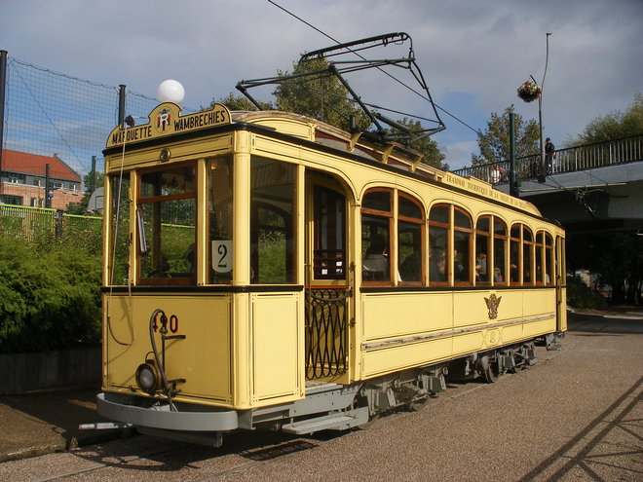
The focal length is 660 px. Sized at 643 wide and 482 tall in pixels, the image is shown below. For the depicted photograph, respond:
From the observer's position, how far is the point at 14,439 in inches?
252

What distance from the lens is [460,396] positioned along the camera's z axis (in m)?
9.38

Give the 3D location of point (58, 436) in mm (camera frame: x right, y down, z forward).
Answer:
(-2582, 1926, 6531)

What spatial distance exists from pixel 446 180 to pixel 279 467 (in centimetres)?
454

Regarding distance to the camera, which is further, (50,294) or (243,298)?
(50,294)

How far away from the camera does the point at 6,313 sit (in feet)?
27.8

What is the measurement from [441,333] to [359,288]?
2.06 meters

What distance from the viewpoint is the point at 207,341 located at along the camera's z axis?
546 centimetres

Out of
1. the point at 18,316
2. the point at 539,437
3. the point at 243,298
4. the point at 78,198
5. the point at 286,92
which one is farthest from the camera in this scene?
the point at 78,198

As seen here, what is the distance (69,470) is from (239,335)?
1.91 metres

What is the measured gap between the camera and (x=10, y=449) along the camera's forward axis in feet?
19.9

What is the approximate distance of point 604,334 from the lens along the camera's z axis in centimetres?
2055

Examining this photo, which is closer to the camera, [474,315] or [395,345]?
[395,345]

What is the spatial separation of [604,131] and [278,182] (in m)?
40.5

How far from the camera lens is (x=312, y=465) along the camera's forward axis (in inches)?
226

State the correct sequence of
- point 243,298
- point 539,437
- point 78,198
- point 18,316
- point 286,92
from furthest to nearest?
point 78,198 → point 286,92 → point 18,316 → point 539,437 → point 243,298

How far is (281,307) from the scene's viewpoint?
5629 mm

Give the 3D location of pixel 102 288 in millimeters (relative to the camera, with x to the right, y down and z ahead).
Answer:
(-2089, 456, 6344)

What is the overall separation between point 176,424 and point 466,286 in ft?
15.8

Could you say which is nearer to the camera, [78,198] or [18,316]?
[18,316]

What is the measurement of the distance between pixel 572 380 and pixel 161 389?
7598 millimetres

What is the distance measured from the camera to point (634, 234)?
3747 cm

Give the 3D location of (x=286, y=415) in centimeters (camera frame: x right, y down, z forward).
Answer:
(-30, 150, 572)
